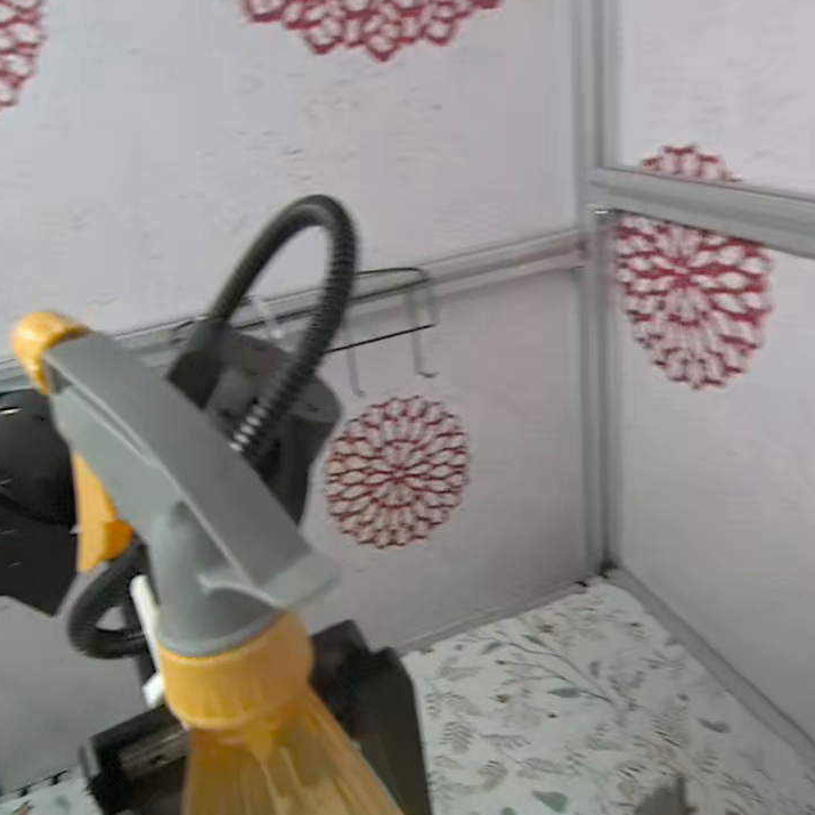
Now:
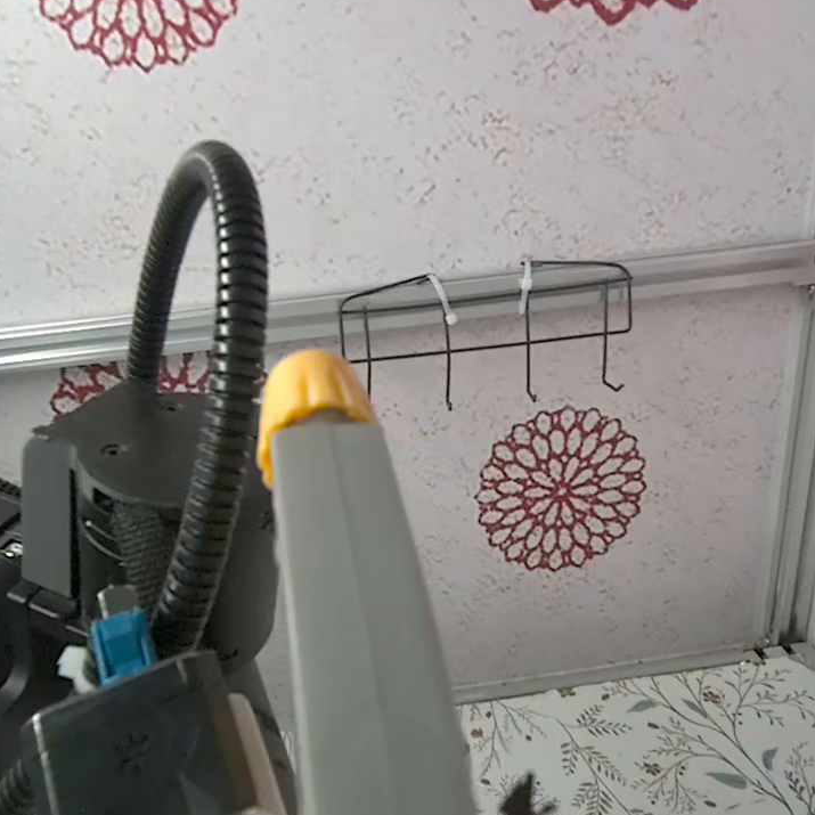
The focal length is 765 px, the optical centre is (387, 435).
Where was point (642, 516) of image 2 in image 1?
[471, 484]
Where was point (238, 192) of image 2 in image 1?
moved
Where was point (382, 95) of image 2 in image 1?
[185, 138]
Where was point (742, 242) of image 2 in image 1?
[518, 236]
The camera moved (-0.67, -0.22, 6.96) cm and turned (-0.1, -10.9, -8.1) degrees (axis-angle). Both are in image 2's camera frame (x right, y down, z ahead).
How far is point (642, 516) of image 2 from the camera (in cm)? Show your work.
In image 1: (471, 484)
Lens distortion: small
With the camera's turn undone = (471, 484) rotated by (0.1, 10.9, 8.1) degrees = (615, 507)
Disparity in x = 615 - 642 = -27 px
Pixels from centre = 615 - 387 = 228 px
Depth = (focal length × move right - pixels from centre × move ahead) / disparity = (765 × (-0.67) - 228 × 6.96) / (-27) = (-512.55 - 1586.88) / (-27) = -2099.43 / (-27) = 77.8 cm
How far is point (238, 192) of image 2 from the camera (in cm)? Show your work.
In image 1: it moved, so can't triangulate
Depth by eye ≈ 13.8 cm
